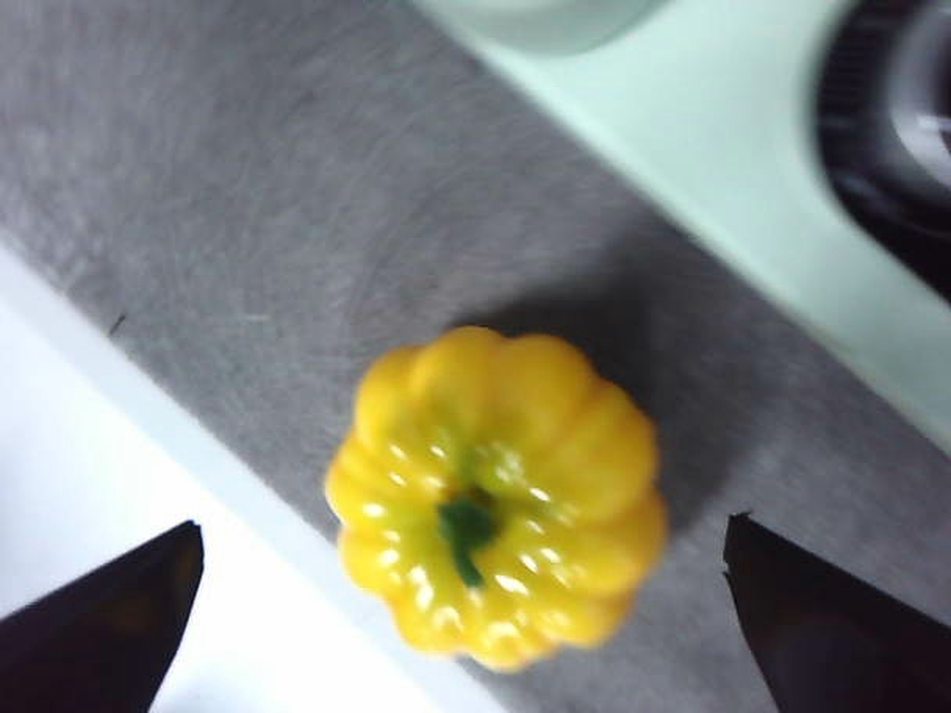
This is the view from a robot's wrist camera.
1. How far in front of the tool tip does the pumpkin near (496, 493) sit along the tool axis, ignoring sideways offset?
Still 2.9 cm.
